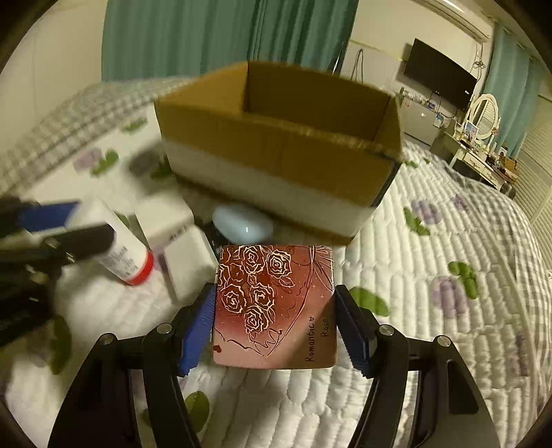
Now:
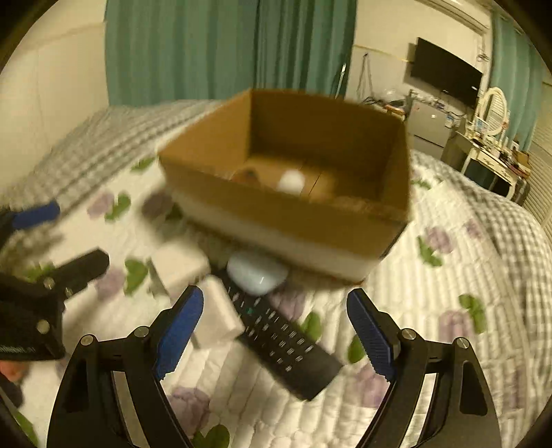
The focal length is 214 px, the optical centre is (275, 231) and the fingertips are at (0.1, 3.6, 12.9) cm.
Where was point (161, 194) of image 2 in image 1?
[148, 153]
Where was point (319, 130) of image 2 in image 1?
[312, 102]
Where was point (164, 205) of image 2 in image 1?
[151, 164]
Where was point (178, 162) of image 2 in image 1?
[174, 107]
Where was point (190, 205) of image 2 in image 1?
[179, 156]
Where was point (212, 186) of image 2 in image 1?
[207, 128]
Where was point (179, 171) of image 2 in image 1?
[175, 115]
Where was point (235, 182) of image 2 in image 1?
[232, 119]
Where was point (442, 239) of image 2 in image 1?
[429, 211]
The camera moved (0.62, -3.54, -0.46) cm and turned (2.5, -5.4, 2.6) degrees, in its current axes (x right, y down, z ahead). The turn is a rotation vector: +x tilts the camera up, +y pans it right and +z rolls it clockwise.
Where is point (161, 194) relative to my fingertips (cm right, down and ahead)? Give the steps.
Match in image 1: (148, 153)
Lens distortion: too large to triangulate
Depth ≈ 25.8 cm
Right of the camera ≈ -15.7 cm
Down from the camera ≈ -5.1 cm
From the fingertips = (right, down, depth) − fingertips = (-15.7, -5.1, 25.8) − (0.1, 3.6, 12.9) = (-15.8, -8.7, 12.9) cm
Between the fingers? no
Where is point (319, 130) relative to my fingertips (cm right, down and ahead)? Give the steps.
Match in image 1: (312, 102)
Lens distortion: too large to triangulate
Depth ≈ 27.0 cm
Right of the camera ≈ 6.1 cm
Down from the camera ≈ -14.2 cm
From the fingertips = (right, down, depth) − fingertips = (6.1, -14.2, 27.0) − (0.1, 3.6, 12.9) = (6.0, -17.8, 14.1) cm
Between the fingers? no
